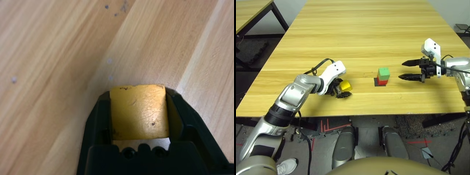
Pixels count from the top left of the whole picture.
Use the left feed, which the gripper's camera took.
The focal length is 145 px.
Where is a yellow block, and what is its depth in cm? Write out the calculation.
Pixel: (139, 112)
Opposite edges: (137, 85), (141, 139)
Apparent span = sqrt((141 - 137)^2 + (139 - 85)^2) = 54 px
True span: about 4.0 cm
Distance = focal length * true span / apparent span = 145 * 4.0 / 54 = 10.7 cm
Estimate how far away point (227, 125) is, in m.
0.133
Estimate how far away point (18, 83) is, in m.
0.144
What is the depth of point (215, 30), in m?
0.149
